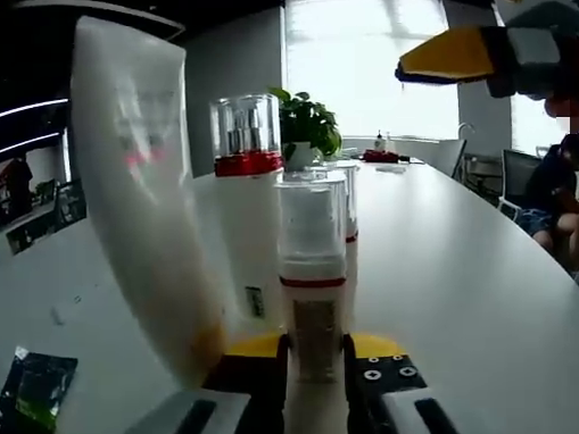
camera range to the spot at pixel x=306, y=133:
33.2 in
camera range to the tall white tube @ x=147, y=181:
2.6 in
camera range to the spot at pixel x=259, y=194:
5.5 in
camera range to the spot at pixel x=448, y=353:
4.7 in
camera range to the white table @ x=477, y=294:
6.7 in
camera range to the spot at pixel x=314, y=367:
4.3 in
